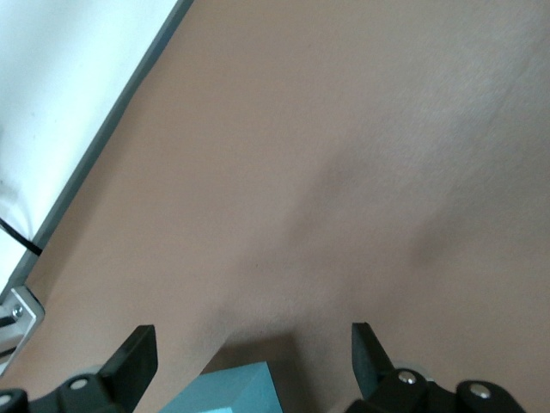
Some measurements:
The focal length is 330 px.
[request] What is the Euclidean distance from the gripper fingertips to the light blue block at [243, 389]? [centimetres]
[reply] approx. 6.3 centimetres
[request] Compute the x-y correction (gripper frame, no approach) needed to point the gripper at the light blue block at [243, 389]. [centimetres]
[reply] 0.9 centimetres left; 5.4 centimetres down
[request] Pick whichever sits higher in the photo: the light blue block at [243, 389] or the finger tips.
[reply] the finger tips
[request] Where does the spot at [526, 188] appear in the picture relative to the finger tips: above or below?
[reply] above
